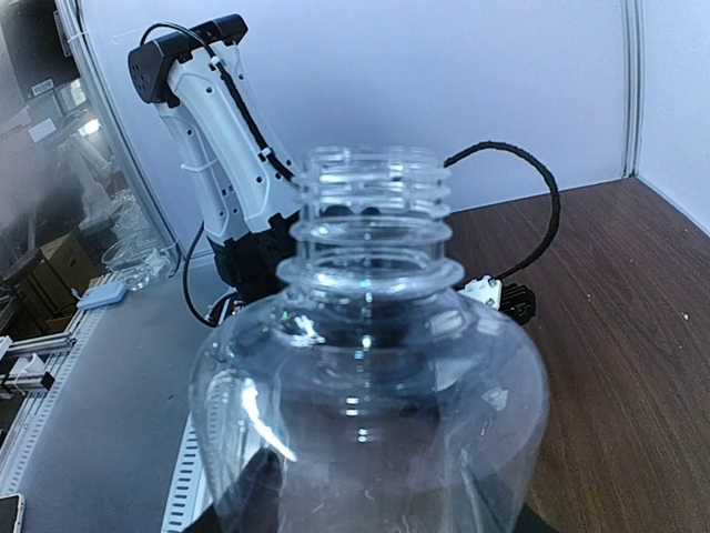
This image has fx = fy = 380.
1. How far apart, point to point, are the surface at x=304, y=54 and the surface at x=186, y=337 in cm?
Roughly 49.3 cm
2. How far apart, point to point, are the surface at x=574, y=253 and the surface at x=559, y=480 in cm?
Roughly 34.3 cm
3. How far apart, point to point, are the surface at x=568, y=391 and the surface at x=58, y=413 in cm?
Roughly 75.6 cm
